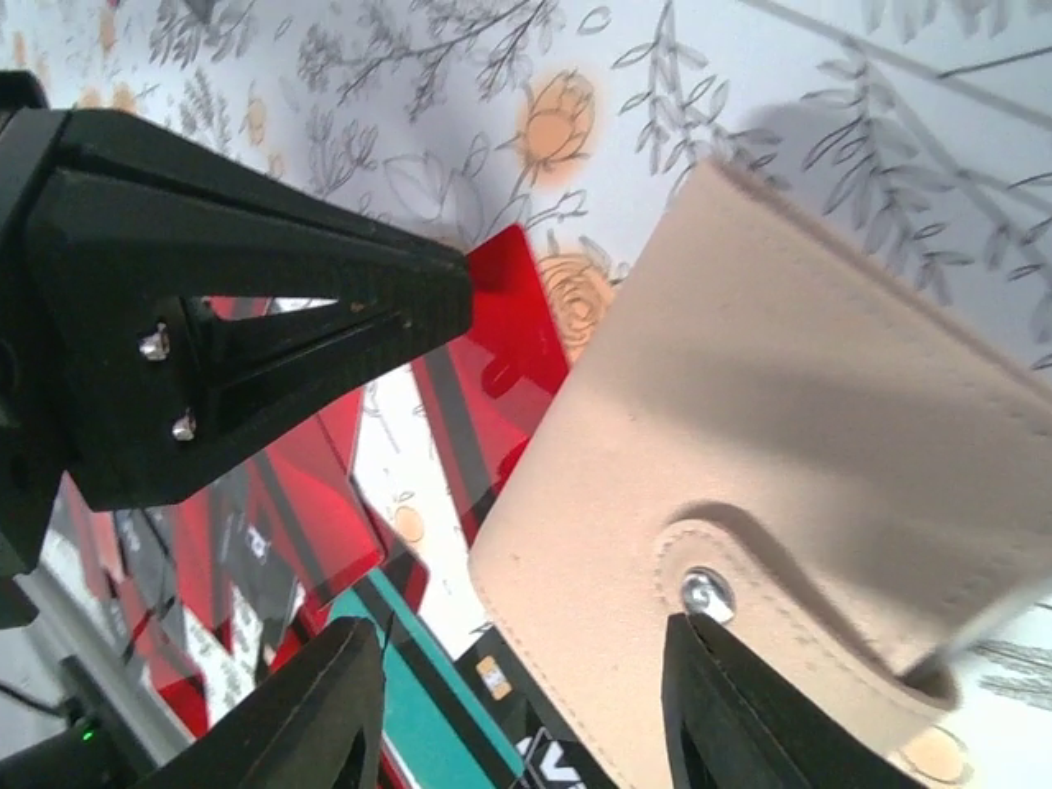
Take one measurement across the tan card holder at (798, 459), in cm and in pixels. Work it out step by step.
Real size ≈ 7.5 cm
Opposite edges: (560, 390), (942, 662)
Apparent size = sqrt((942 - 560)^2 + (662 - 390)^2) = 469 px
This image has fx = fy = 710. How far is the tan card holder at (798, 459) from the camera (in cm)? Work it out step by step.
Depth = focal length * real size / apparent size = 710 * 7.5 / 469 = 11.4 cm
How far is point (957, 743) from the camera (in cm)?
11.4
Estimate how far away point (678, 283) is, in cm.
11.8
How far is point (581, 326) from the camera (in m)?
0.152
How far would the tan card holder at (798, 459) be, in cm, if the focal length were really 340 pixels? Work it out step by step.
Depth = focal length * real size / apparent size = 340 * 7.5 / 469 = 5.4 cm
